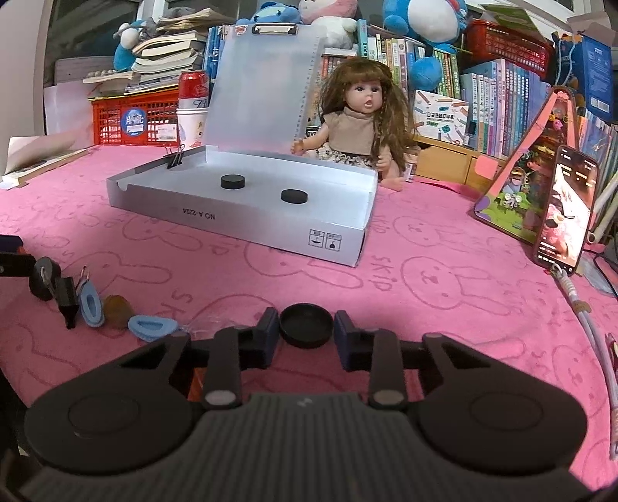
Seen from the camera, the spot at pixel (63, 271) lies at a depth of 18.0 centimeters.
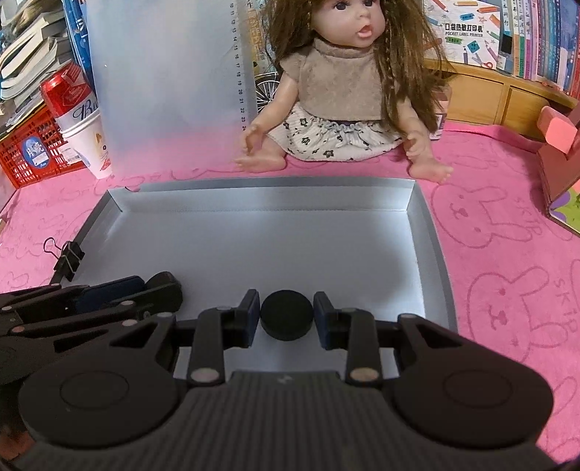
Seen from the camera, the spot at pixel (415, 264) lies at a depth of 18.3 centimeters.
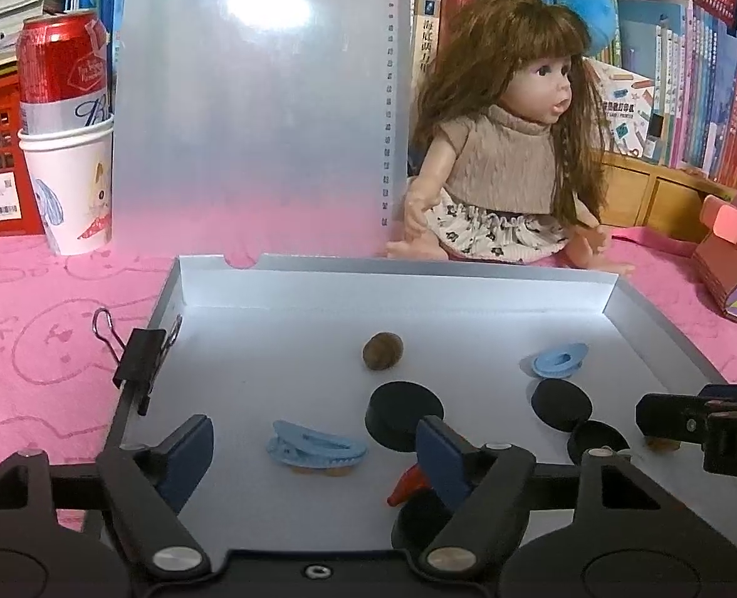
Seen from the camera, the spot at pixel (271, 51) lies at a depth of 30.4 centimeters.
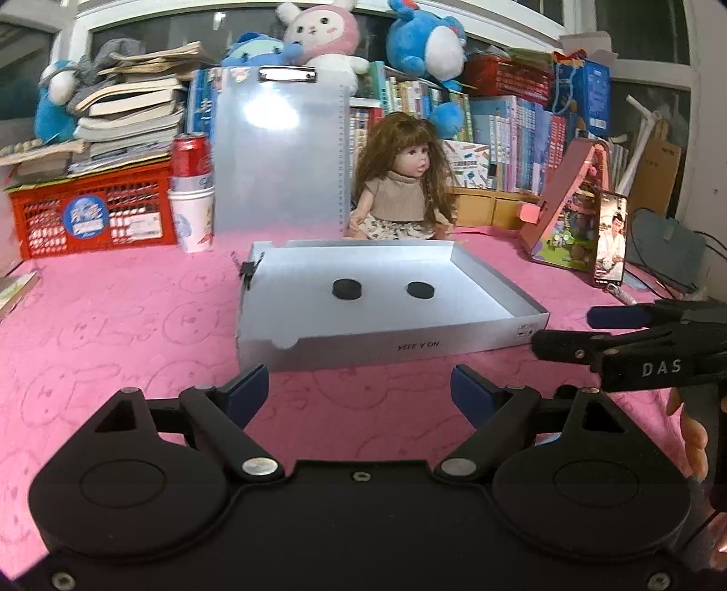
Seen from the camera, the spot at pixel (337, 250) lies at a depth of 46.4 centimeters.
